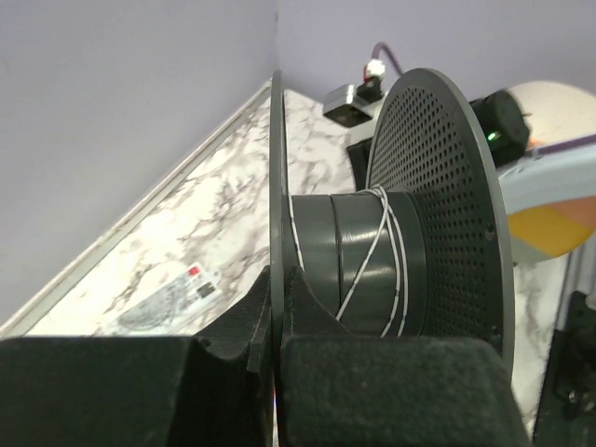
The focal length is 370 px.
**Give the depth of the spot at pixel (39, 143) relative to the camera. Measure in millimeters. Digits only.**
461

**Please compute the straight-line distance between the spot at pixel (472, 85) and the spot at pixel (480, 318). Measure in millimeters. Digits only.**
688

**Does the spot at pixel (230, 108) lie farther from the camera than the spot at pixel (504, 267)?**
Yep.

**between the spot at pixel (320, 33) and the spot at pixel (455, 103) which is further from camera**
spot at pixel (320, 33)

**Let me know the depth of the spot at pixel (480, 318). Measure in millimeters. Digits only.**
129

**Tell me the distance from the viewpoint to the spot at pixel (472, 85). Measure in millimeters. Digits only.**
688

